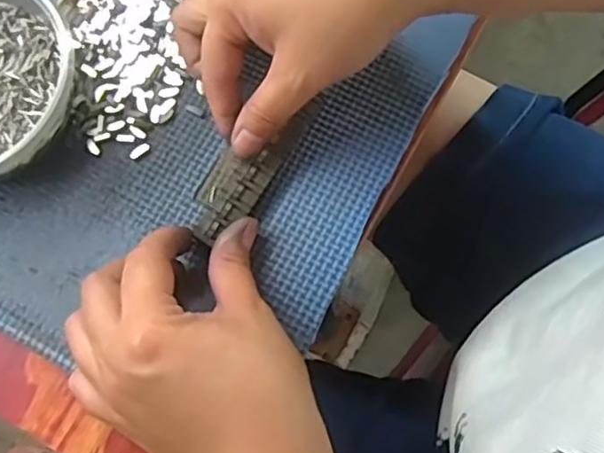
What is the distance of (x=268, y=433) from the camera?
0.822ft

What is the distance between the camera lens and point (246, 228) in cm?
31.7

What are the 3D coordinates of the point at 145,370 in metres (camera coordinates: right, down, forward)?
(-0.060, 0.055, 0.253)

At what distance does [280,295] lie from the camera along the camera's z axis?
324 millimetres

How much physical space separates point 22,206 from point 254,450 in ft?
0.60

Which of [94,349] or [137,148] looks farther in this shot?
[137,148]

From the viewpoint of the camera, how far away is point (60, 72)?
331mm

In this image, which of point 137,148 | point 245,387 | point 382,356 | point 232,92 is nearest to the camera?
point 245,387

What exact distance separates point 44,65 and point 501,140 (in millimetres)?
302

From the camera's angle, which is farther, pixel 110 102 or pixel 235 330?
pixel 110 102

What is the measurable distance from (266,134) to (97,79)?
110mm

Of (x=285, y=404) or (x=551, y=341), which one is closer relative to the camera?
(x=285, y=404)

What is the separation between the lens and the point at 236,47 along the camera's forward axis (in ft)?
0.97

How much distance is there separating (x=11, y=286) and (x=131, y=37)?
14.8 centimetres

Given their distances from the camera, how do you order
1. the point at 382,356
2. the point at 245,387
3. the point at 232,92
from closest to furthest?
the point at 245,387 → the point at 232,92 → the point at 382,356

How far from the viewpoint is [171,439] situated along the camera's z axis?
0.27 meters

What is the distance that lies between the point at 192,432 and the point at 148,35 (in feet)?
0.71

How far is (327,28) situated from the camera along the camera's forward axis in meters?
0.27

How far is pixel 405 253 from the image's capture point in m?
0.54

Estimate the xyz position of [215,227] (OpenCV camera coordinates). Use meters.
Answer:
(-0.043, 0.000, 0.323)

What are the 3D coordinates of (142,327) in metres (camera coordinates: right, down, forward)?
(-0.062, 0.039, 0.256)

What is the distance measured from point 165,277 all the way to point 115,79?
0.450 ft

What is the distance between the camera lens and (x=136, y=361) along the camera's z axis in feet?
0.83
